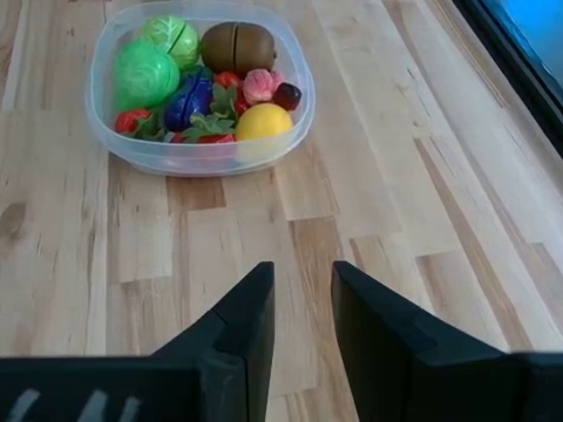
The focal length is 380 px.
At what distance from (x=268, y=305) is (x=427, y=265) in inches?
9.45

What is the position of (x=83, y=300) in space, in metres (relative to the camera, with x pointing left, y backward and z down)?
(0.130, -0.245, 0.059)

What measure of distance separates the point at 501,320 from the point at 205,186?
0.241m

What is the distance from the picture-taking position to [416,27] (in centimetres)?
44.7

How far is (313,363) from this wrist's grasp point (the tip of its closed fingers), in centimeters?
15.7

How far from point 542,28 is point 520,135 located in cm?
254.7

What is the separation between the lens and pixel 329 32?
0.422 metres

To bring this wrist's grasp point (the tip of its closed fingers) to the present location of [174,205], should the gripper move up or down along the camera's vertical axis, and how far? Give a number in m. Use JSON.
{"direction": "up", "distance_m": 0.023}

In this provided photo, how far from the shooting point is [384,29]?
0.437 m

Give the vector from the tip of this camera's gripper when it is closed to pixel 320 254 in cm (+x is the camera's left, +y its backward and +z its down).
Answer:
(-2.1, -17.5, 1.3)

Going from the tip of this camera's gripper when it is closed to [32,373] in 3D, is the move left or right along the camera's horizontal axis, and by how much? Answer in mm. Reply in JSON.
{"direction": "left", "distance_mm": 31}

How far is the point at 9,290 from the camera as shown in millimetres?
242

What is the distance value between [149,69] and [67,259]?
0.498 ft

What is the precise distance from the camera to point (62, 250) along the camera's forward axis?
10.22 inches

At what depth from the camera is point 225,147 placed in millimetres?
259

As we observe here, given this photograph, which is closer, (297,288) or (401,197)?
(297,288)

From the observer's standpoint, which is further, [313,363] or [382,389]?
[313,363]

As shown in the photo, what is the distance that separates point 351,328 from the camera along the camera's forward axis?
8.7cm

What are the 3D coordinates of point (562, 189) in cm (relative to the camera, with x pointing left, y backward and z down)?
(-25.4, -34.9, -2.0)

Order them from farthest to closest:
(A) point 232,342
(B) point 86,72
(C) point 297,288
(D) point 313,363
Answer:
(B) point 86,72 > (C) point 297,288 > (D) point 313,363 > (A) point 232,342

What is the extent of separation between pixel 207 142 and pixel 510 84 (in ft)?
1.120

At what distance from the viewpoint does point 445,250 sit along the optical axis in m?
0.300

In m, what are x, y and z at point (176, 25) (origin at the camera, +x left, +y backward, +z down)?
(0.088, -0.315, -0.155)

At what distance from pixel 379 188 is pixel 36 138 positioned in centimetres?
28.4

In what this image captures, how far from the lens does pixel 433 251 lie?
0.980ft

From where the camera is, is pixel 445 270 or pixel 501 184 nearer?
pixel 445 270

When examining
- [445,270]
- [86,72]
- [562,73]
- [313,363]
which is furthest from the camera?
[562,73]
